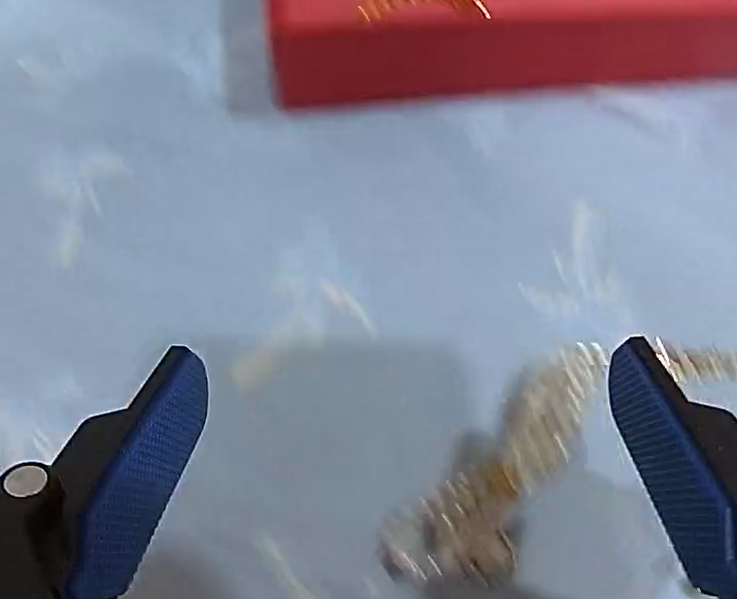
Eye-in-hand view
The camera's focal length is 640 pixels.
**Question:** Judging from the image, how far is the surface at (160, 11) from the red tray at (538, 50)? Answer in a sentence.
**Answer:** As the crow flies, the surface at (160, 11) to the red tray at (538, 50) is 17.2 cm.

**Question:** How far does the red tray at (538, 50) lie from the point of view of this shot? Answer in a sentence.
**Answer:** Measured from the camera, the red tray at (538, 50) is 20.5 cm away.

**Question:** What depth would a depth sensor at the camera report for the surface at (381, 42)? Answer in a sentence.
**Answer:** The camera is separated from the surface at (381, 42) by 19.5 cm.

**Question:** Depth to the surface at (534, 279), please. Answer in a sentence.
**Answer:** The surface at (534, 279) has a depth from the camera of 18.9 cm.

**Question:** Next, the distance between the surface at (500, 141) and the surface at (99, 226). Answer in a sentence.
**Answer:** Measured in 3D, the distance from the surface at (500, 141) to the surface at (99, 226) is 14.5 cm.

